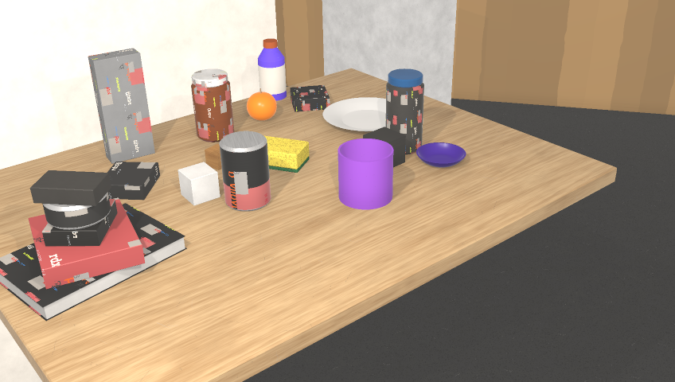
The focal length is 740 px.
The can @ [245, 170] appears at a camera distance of 1.1 metres.
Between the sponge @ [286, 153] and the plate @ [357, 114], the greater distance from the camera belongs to the plate.
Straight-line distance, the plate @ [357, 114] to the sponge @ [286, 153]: 0.3 metres.
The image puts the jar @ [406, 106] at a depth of 1.3 metres.
